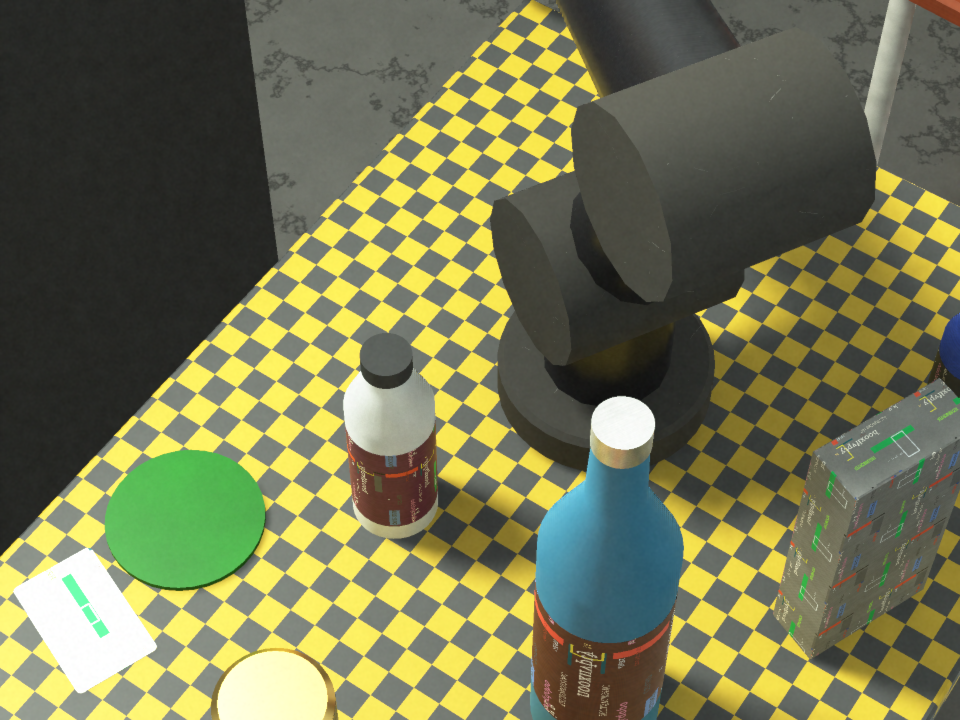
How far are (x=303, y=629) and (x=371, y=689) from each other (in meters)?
0.058

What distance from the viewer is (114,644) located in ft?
4.036

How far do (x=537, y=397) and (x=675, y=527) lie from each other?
10.16 inches

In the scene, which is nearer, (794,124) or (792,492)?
(794,124)

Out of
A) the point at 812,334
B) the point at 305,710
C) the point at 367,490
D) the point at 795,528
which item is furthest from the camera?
the point at 812,334

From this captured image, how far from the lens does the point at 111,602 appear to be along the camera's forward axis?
1.247 metres

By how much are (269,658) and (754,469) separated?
369 millimetres

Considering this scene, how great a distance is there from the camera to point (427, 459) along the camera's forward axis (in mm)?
1219

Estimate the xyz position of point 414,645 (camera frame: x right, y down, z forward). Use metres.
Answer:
(-0.039, 0.172, 1.231)

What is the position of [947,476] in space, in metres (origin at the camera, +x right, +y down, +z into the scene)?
(0.259, 0.064, 1.129)

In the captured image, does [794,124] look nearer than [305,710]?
Yes

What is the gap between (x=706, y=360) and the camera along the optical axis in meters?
1.309

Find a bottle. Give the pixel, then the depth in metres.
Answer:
(606,581), 1.026 metres

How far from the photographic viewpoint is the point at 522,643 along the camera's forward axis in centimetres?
123.1

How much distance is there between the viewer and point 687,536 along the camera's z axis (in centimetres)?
127.4

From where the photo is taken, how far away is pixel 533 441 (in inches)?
51.19

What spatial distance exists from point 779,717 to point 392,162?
492 millimetres

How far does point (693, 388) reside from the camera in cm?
129.6
